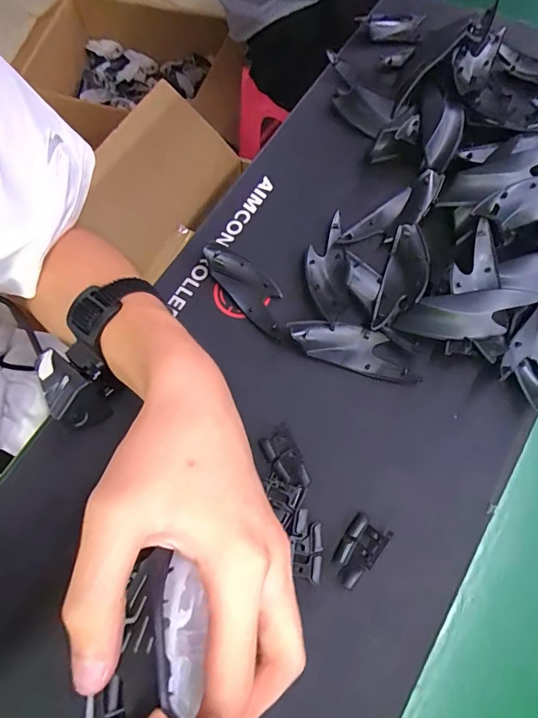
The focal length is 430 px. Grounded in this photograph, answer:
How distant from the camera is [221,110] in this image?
1.339m

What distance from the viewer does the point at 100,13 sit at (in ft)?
4.308

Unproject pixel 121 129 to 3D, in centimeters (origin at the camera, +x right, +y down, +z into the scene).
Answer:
(-28.3, -43.8, 81.9)

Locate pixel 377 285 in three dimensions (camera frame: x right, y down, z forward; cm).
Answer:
(8.7, -5.9, 34.2)

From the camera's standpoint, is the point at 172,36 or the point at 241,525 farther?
the point at 172,36

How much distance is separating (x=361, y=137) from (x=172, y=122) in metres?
0.511

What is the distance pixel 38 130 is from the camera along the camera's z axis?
0.291 meters

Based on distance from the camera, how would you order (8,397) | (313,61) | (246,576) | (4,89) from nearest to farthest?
(246,576), (4,89), (8,397), (313,61)

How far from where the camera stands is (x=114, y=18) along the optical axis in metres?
1.314

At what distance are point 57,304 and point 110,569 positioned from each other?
236 millimetres

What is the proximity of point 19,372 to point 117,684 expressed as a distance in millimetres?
347

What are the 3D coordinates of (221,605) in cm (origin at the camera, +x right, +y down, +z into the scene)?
(-1.8, 9.3, 16.2)

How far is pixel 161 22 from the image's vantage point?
1.286 meters

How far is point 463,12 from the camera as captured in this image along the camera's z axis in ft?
1.370

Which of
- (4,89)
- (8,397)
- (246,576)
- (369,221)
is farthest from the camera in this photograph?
(8,397)

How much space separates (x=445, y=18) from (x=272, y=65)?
1.262 feet

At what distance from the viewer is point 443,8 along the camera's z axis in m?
0.443

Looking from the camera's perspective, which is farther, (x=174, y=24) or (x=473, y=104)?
(x=174, y=24)

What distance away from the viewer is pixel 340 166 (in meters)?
0.394

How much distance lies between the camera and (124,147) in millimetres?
839

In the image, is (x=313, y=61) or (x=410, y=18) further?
(x=313, y=61)

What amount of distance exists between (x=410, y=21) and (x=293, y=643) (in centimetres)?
55.2

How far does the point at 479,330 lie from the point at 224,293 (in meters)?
0.194
